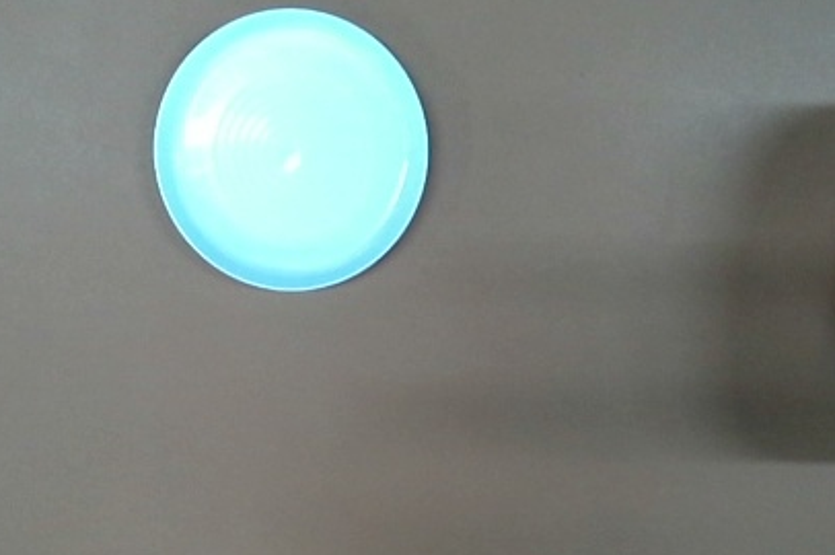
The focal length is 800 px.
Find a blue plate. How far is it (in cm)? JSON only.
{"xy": [293, 151], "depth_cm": 54.9}
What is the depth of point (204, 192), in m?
0.555
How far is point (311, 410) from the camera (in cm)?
59.3
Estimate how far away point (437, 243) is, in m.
0.566
